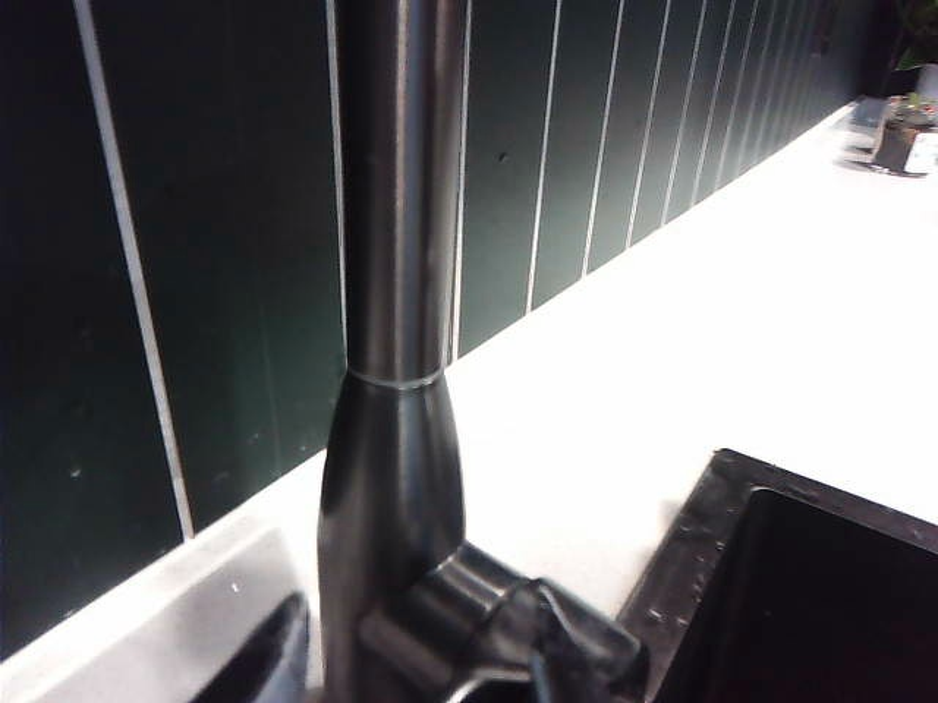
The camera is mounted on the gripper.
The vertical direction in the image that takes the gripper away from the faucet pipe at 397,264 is down.
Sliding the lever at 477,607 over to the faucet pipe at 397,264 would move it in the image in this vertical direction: up.
